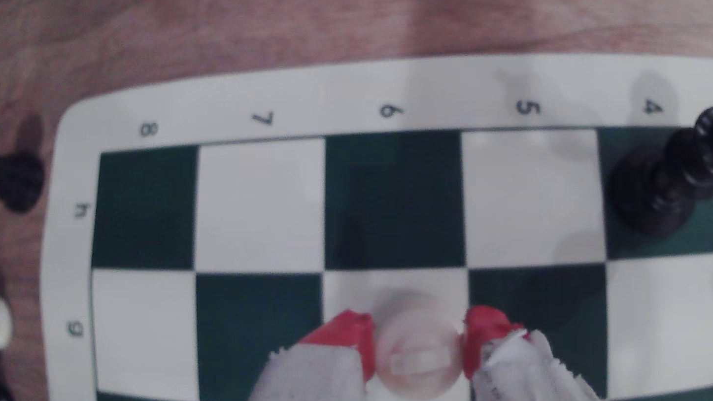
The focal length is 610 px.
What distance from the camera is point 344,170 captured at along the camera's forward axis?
166 mm

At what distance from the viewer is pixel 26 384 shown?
0.554 ft

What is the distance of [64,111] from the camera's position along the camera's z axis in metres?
0.187

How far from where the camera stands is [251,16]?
18.2 centimetres

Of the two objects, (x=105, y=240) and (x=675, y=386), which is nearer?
(x=675, y=386)

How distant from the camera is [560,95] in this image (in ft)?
0.530

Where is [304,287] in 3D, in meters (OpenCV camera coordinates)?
(-0.014, 0.023, 0.161)

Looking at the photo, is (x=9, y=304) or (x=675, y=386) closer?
(x=675, y=386)

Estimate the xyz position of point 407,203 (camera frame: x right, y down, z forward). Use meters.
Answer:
(0.014, 0.001, 0.162)

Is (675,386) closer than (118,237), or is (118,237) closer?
(675,386)

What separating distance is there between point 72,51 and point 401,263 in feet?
0.463

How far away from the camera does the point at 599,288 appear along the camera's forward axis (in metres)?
0.149

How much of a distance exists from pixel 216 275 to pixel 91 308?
0.151 ft

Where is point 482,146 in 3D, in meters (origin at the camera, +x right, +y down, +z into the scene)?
(0.034, -0.015, 0.162)

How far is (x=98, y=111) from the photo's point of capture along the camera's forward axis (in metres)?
0.184

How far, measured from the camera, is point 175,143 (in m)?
0.176

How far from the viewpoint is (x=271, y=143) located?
171mm

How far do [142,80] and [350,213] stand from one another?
0.084 m

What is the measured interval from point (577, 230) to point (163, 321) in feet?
0.389

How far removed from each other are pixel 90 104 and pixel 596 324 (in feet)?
0.562

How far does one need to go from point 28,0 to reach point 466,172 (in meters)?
0.192
